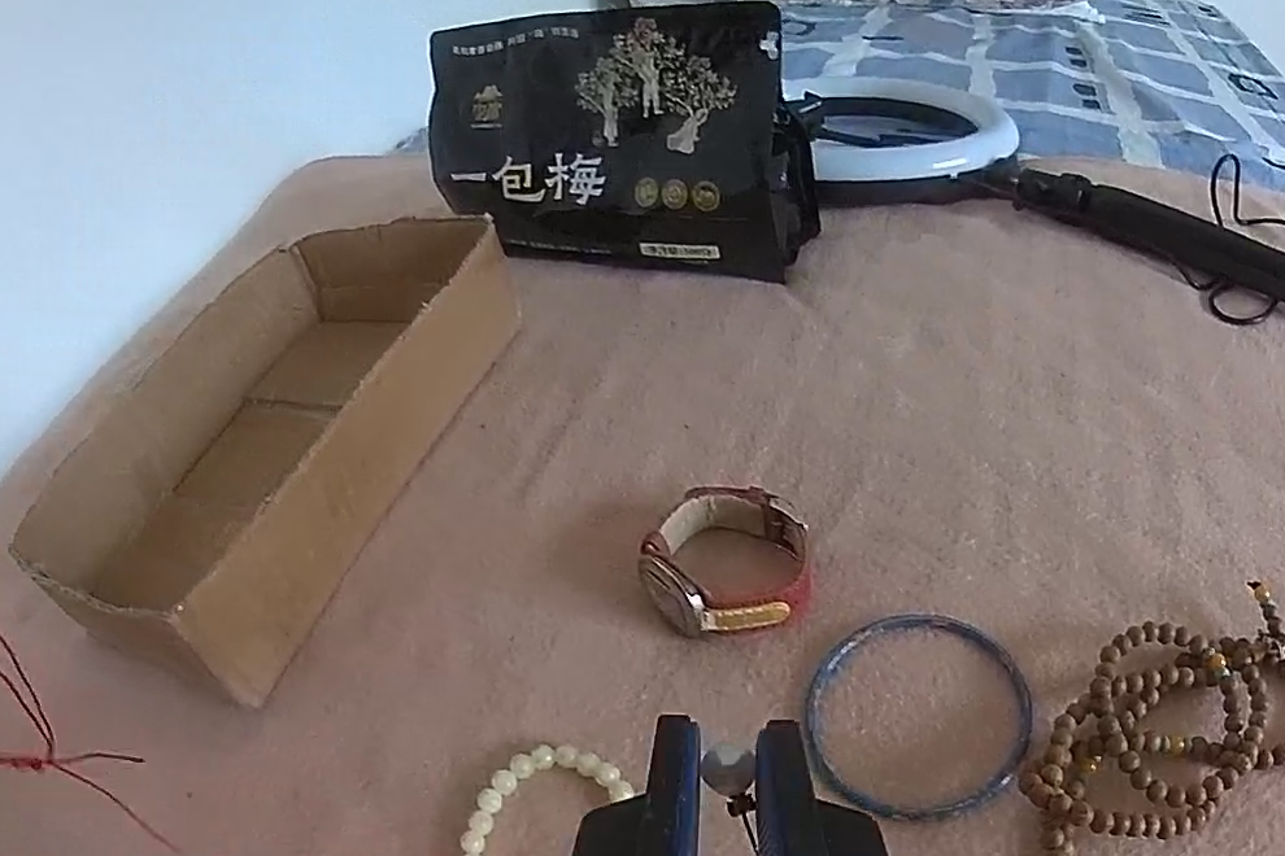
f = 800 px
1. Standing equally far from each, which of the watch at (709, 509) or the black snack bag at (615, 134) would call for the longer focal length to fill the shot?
the watch
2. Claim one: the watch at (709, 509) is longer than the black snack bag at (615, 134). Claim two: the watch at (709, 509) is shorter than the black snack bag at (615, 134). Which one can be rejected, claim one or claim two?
claim one
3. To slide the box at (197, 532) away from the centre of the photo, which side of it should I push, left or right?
right
